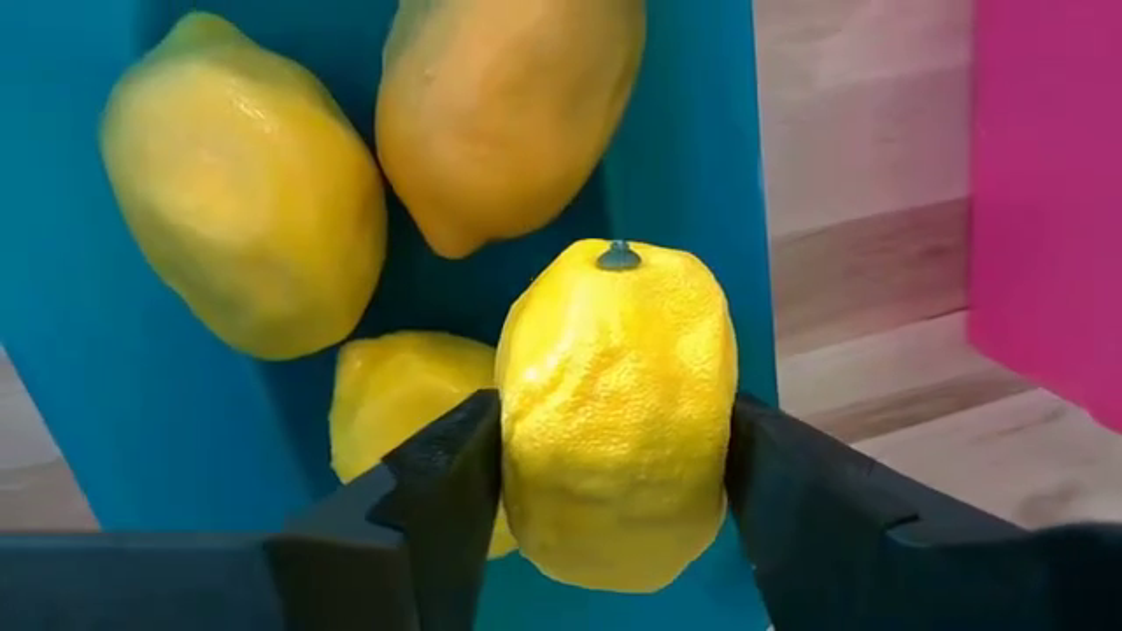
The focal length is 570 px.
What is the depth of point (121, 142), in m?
0.10
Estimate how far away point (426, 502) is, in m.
0.06
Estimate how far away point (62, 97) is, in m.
0.13
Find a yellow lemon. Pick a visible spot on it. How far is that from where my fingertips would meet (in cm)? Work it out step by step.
Where the fingertips would meet: at (617, 420), depth ≈ 11.0 cm
Yellow lemon: at (617, 344), depth ≈ 8.9 cm
Ahead = object depth - fingertip depth = 8.9 - 11.0 = -2.1 cm
Right of the fingertips ≈ -0.2 cm
Down from the fingertips ≈ -1.5 cm
Total distance = sqrt(ahead^2 + right^2 + down^2) = sqrt((-2.1)^2 + (-0.2)^2 + (-1.5)^2) = 2.6 cm
